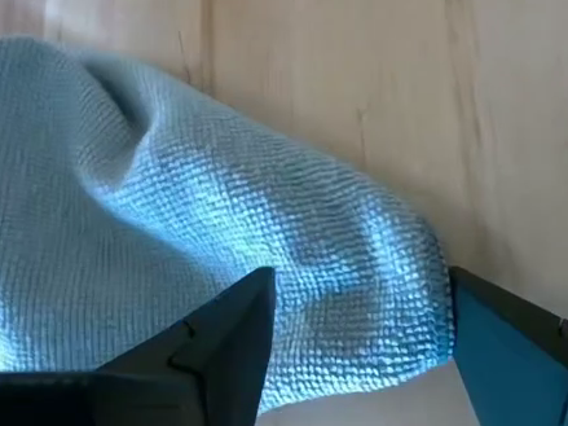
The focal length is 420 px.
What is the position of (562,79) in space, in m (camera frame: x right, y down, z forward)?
(0.075, -0.036, 0.106)

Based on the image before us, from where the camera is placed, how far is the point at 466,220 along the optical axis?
11.1 centimetres

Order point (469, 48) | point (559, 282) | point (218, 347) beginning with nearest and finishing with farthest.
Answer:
point (218, 347)
point (559, 282)
point (469, 48)

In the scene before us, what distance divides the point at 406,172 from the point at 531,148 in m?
0.034

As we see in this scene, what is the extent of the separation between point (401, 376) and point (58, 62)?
0.499 feet

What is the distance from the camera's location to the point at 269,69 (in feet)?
0.491

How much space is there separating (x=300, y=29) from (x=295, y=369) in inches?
4.44

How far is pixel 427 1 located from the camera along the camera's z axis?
0.128 m

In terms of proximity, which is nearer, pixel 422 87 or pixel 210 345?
pixel 210 345

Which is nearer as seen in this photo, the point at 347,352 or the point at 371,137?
the point at 347,352

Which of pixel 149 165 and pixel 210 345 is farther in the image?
pixel 149 165

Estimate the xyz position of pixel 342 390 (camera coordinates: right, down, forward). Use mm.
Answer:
(15, 46, 107)

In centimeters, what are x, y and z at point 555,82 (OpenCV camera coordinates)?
(7.4, -3.6, 10.6)

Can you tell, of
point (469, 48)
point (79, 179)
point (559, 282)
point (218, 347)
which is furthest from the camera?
point (79, 179)

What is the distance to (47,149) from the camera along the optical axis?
0.148m

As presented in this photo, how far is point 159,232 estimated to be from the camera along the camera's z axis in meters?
0.135

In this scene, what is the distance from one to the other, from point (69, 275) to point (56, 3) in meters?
0.145

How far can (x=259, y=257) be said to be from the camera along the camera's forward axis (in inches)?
4.67

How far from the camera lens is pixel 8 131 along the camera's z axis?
0.146 m

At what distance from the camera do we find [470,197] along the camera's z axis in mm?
113

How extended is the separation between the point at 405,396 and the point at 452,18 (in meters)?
0.112

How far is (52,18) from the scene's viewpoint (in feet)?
0.682

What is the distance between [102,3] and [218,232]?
0.457 ft
